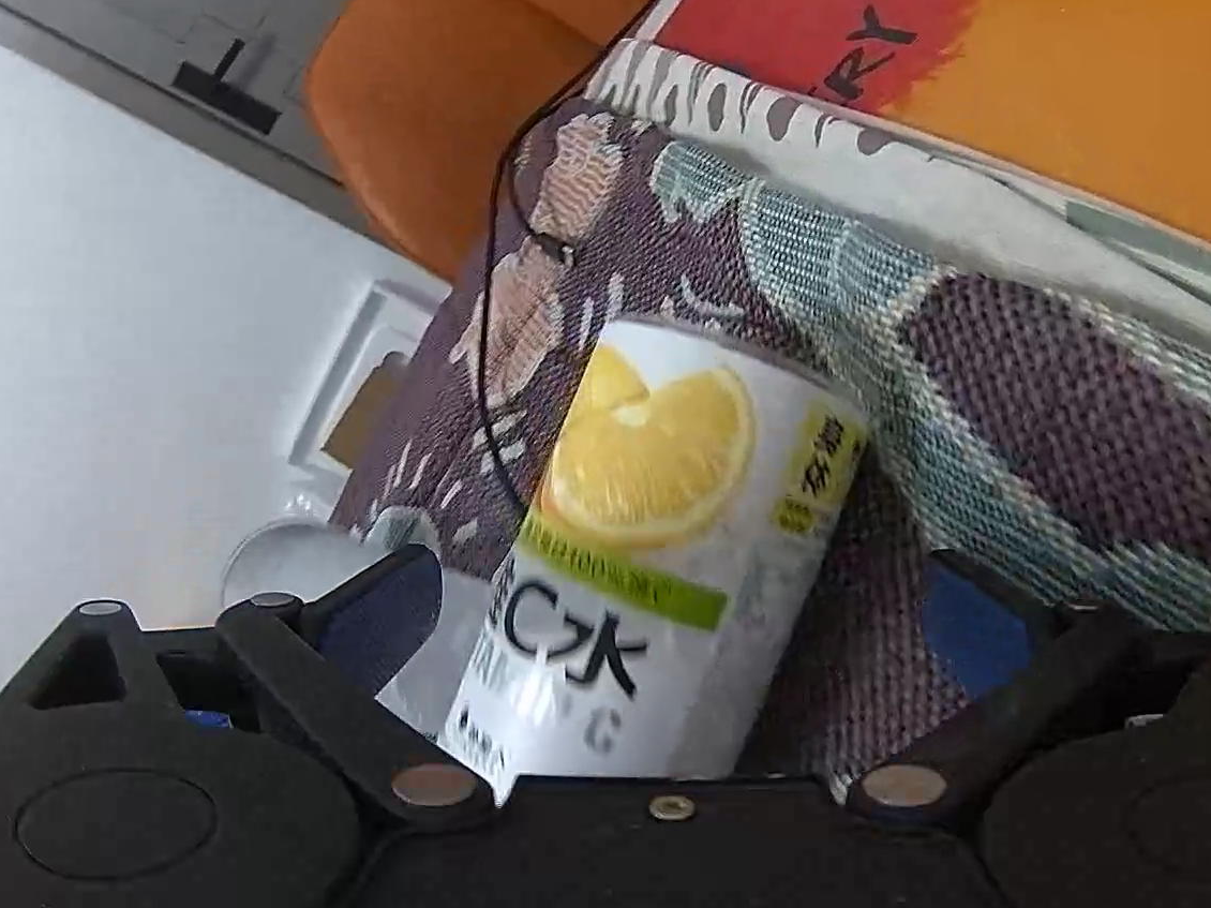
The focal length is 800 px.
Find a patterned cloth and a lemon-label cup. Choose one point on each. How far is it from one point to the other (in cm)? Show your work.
Patterned cloth: at (1050, 436), depth ≈ 12.4 cm
Lemon-label cup: at (657, 577), depth ≈ 13.1 cm
Offset in the image plane ≈ 7.0 cm
Depth offset = 13.1 - 12.4 = 0.7 cm
Total distance = sqrt(offset in the image plane^2 + depth offset^2) = sqrt(7.0^2 + 0.7^2) = 7.0 cm
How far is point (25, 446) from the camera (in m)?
1.300
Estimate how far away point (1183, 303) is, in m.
0.115
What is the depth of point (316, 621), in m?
0.097
